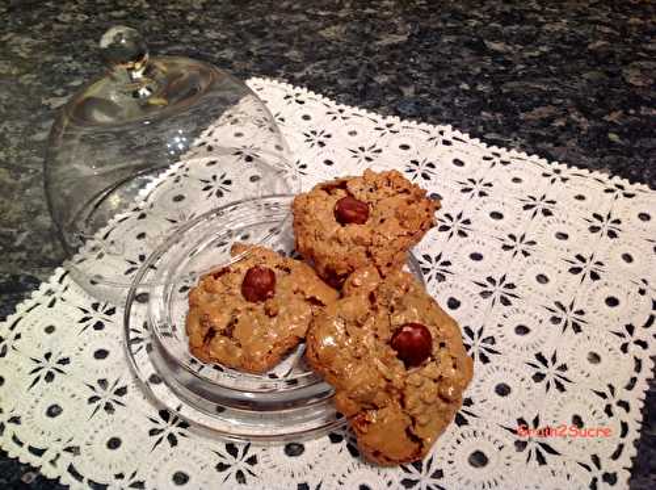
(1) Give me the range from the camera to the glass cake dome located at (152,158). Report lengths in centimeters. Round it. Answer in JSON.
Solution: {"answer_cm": 41}
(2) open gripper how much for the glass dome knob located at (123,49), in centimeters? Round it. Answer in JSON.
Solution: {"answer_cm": 2}
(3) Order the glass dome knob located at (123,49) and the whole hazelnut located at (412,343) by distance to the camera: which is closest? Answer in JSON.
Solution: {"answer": "whole hazelnut"}
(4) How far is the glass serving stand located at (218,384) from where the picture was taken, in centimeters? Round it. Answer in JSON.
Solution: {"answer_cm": 32}
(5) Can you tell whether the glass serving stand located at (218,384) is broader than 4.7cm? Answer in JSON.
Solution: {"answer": true}
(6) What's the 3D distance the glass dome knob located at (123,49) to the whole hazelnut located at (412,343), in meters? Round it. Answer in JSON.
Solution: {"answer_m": 0.17}
